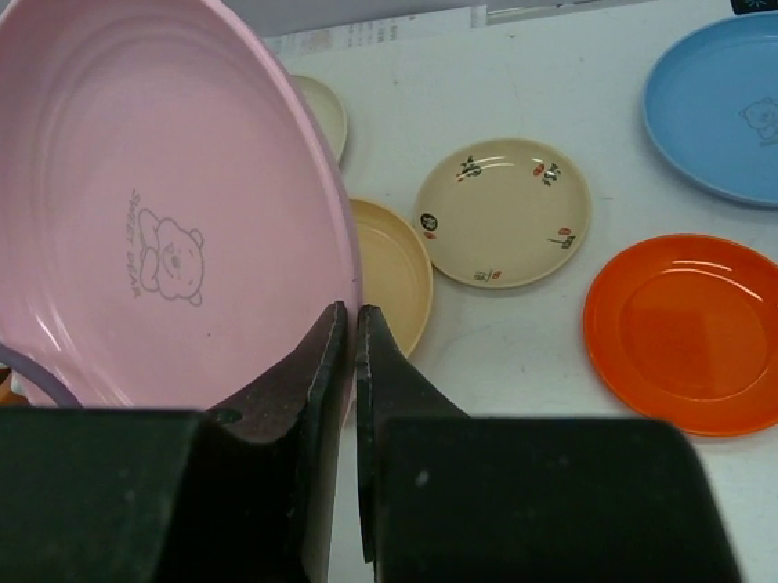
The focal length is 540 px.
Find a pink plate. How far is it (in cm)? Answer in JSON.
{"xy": [143, 196], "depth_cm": 19.0}
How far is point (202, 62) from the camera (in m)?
0.165
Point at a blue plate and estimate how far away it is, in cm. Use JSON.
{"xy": [742, 107], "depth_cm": 46.2}
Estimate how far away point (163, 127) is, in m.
0.180
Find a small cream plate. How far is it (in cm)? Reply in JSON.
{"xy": [503, 213], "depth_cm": 48.2}
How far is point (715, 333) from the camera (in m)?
0.387
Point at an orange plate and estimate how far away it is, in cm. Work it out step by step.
Pixel: (701, 336)
Endpoints: (699, 235), (699, 435)
Size in the image = 435 - 235 = 200 px
Actual size ≈ 14.9 cm
Distance = focal length · actual size / size in the image = 540 · 14.9 / 200 = 40.2 cm
